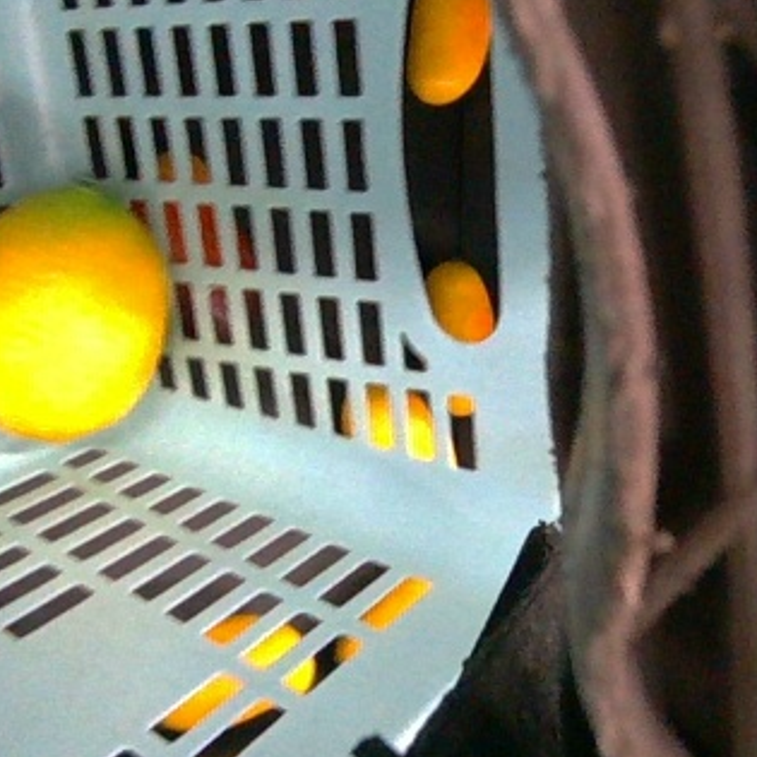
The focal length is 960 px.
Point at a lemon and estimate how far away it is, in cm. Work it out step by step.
Pixel: (58, 311)
Edges: (29, 435), (90, 188)
Span in pixels = √((90 − 29)² + (435 − 188)²) = 254 px
Actual span ≈ 7.9 cm
Depth = focal length × actual span / span in pixels = 960 × 7.9 / 254 = 29.9 cm
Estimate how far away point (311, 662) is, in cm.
24.3
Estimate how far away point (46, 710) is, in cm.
22.9
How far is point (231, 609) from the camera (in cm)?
26.1
